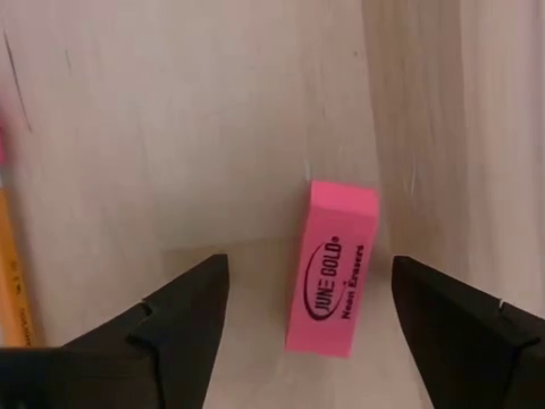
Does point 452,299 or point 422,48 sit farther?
point 422,48

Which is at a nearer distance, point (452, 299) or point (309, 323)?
point (452, 299)

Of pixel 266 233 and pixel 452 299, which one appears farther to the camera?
pixel 266 233

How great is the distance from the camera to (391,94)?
0.331 feet

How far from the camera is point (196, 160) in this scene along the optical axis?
0.100 m

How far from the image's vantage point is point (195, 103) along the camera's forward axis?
0.098 meters

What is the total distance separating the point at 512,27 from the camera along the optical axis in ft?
0.329

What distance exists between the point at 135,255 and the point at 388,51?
0.089 metres

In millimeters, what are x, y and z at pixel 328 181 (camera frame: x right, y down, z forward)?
(16, -6, 103)

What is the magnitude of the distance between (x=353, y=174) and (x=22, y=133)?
88 mm

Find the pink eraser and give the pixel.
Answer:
(333, 269)

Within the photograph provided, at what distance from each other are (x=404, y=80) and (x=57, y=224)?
0.102m

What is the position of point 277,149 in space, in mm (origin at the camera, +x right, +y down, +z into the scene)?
(1, -15, 101)

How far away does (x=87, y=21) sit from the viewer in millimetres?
93

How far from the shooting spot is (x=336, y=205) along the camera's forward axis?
3.76 inches

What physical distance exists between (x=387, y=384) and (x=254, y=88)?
9.7 centimetres

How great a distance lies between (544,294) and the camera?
0.112 m

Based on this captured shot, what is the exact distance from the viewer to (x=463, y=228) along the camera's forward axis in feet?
0.353
